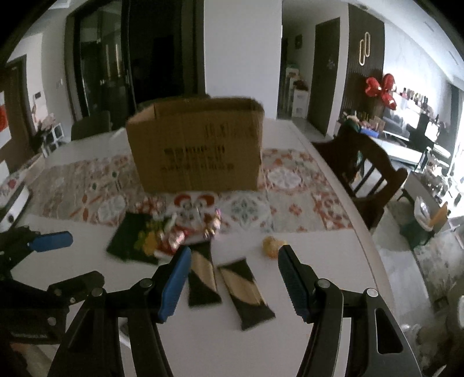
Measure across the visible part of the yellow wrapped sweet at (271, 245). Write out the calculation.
True size ≈ 2.9 cm
Edges: (265, 255), (277, 238)
Size in the image = √((277 − 265)² + (255 − 238)²) = 21 px
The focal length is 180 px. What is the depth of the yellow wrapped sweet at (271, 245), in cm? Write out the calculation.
Distance from the camera = focal length × true size ÷ size in the image = 180 × 2.9 ÷ 21 = 24.9 cm
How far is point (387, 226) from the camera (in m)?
1.177
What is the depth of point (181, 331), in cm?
15.9
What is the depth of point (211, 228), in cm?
25.9
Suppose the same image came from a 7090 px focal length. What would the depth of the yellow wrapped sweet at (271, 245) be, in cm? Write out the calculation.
Distance from the camera = focal length × true size ÷ size in the image = 7090 × 2.9 ÷ 21 = 979.1 cm
